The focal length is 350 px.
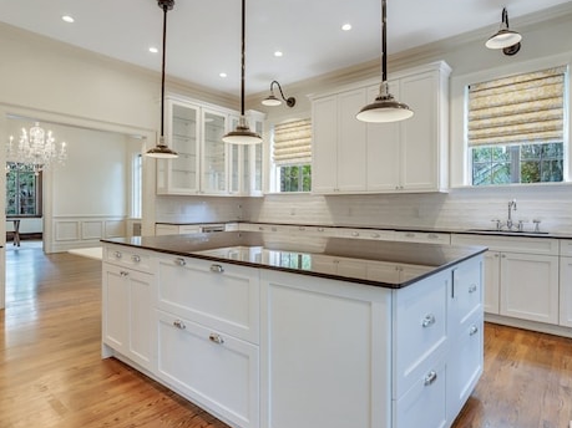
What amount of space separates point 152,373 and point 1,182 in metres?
3.04

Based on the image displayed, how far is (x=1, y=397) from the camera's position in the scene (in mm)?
2183

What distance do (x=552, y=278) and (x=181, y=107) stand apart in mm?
4891

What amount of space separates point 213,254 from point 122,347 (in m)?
1.19

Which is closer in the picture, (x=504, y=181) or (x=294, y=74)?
(x=504, y=181)

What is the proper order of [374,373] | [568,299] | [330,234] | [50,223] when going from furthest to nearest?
1. [50,223]
2. [330,234]
3. [568,299]
4. [374,373]

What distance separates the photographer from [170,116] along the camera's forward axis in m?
4.97

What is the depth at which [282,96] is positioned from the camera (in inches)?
224

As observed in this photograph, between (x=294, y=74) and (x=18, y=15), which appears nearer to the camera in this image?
(x=18, y=15)

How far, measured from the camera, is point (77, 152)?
28.5ft

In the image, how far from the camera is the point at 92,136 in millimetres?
8907

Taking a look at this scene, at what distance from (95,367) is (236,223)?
3.55 metres

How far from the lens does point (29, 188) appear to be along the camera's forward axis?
34.5 feet

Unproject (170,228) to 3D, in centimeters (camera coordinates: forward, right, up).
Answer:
(505, -164, -20)

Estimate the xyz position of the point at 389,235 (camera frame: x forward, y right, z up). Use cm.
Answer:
(408, 123, -25)

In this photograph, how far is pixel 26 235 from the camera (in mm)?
10585

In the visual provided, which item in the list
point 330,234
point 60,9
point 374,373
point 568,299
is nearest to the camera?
point 374,373

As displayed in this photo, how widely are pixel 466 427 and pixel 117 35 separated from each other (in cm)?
475

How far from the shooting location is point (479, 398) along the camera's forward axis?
2.07 metres

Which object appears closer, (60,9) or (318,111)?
(60,9)

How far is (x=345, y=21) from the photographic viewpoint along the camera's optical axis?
11.8 feet

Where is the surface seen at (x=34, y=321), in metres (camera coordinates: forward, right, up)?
(3.51, -2.44, -1.04)

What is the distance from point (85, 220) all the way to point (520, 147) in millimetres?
9036
